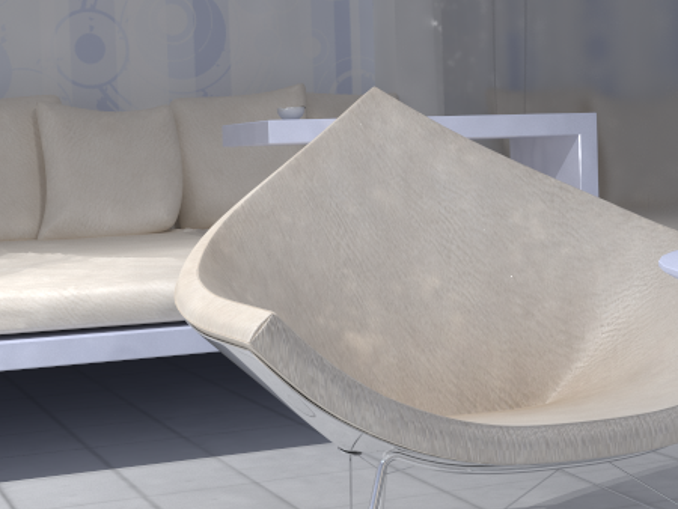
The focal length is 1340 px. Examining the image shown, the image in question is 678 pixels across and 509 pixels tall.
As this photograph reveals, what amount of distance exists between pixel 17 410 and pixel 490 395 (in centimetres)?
184

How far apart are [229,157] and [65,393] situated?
1.30 m

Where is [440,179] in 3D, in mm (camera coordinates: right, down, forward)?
(169, -124, 2226)

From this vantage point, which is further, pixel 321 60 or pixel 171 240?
pixel 321 60

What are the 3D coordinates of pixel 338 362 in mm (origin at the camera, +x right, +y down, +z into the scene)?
(-1, 160, 1996)

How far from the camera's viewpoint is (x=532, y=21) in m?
4.47

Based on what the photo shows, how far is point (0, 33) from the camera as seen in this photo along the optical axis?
4.75m

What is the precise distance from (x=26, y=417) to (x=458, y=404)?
5.60 ft

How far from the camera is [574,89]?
427 centimetres

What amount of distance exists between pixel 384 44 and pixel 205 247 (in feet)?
11.3

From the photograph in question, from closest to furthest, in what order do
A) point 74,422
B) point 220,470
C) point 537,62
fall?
point 220,470
point 74,422
point 537,62

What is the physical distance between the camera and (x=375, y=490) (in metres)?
1.65

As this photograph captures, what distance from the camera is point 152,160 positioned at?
4589 millimetres

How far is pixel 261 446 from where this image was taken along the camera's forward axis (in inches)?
118

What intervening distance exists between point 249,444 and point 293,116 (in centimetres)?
124

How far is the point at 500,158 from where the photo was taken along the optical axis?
2.25 m

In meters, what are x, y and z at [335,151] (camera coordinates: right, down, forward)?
(-0.01, -0.17, 2.19)

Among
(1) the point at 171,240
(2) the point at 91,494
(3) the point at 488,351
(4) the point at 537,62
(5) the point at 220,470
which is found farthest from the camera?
(4) the point at 537,62

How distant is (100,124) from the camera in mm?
4589

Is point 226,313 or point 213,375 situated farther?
point 213,375

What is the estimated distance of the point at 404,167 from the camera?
222cm

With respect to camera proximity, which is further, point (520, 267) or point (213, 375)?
point (213, 375)

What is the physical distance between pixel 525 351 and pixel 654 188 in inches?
76.4
